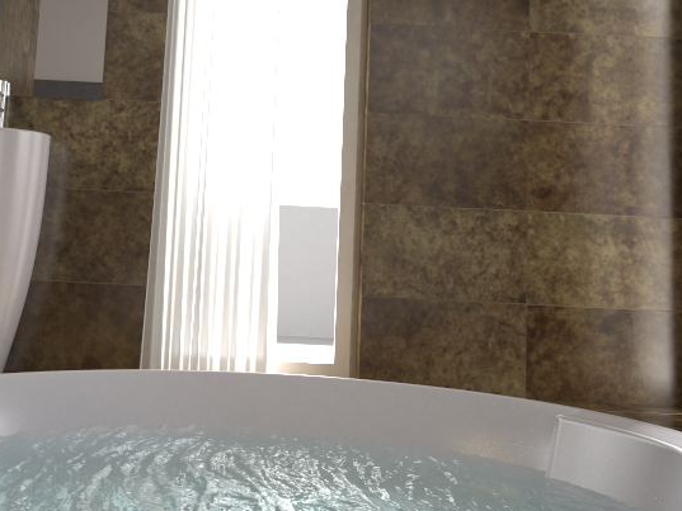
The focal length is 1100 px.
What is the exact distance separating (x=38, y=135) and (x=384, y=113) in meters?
1.34

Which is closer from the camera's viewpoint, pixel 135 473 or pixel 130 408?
pixel 135 473

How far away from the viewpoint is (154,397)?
9.32 ft

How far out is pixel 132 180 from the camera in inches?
167

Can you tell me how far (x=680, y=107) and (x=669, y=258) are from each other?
59 cm

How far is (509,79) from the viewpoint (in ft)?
14.3

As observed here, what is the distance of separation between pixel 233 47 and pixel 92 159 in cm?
71

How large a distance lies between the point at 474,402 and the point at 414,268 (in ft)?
5.14

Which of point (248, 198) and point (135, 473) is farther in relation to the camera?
point (248, 198)

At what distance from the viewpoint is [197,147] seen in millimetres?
4213

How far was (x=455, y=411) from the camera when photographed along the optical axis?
9.26 feet

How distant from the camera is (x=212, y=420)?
9.39 ft

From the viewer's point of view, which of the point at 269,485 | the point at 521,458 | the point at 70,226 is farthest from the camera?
the point at 70,226

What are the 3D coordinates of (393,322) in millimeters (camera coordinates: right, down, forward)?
(195, 247, 4344)

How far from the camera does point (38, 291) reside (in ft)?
13.8

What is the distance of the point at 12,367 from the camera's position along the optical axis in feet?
13.8

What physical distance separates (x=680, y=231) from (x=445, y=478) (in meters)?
2.34

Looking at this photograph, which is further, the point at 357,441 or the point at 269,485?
the point at 357,441

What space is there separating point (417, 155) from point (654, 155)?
94 centimetres

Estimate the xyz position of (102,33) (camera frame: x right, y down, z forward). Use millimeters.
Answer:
(-942, -871, 4211)

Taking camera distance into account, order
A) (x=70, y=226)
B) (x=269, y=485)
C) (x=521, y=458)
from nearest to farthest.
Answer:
(x=269, y=485), (x=521, y=458), (x=70, y=226)

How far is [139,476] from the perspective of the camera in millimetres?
2260

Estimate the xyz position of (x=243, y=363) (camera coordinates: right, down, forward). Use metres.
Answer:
(-0.37, 0.40, 4.25)
